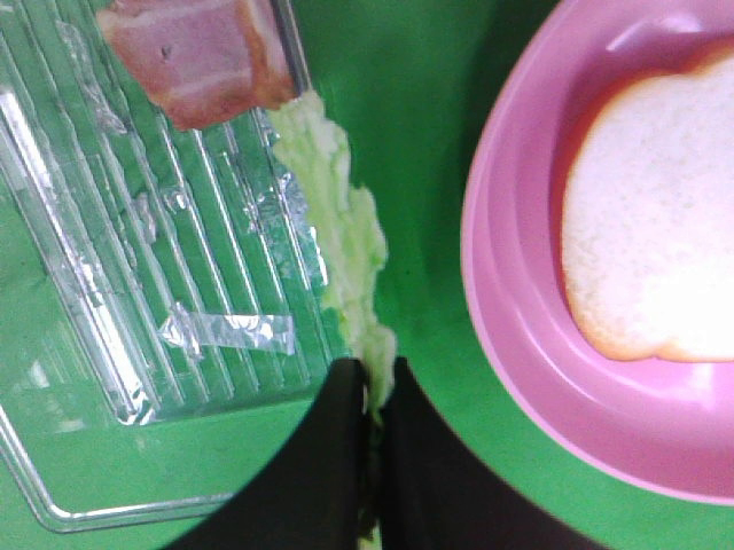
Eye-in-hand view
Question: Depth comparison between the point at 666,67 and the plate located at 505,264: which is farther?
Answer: plate located at 505,264

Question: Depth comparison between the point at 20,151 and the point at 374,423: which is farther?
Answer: point at 20,151

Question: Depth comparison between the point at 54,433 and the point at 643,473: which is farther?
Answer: point at 54,433

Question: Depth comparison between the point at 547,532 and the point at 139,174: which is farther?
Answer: point at 139,174

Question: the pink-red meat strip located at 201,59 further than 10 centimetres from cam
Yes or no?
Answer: yes

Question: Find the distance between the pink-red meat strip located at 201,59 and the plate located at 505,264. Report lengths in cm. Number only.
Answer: 12.1

